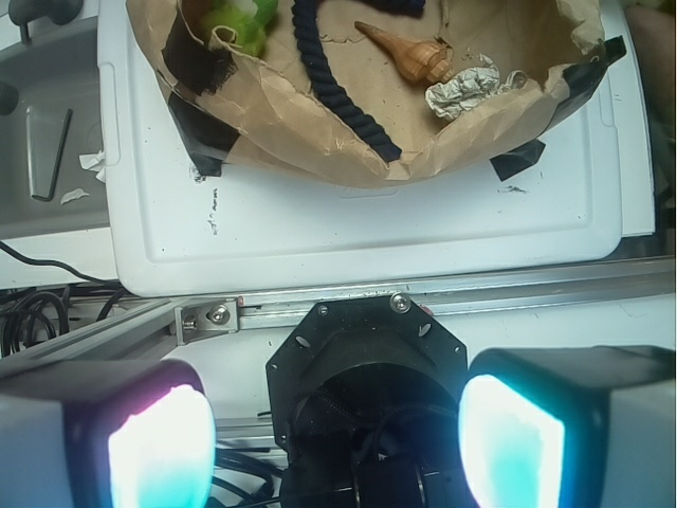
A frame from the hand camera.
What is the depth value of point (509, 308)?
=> about 10.6 in
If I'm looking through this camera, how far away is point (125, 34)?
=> about 10.5 in
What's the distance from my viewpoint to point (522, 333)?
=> about 10.6 in
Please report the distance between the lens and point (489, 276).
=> about 10.6 in
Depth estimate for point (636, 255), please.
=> about 10.5 in
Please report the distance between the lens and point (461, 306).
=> about 10.6 in
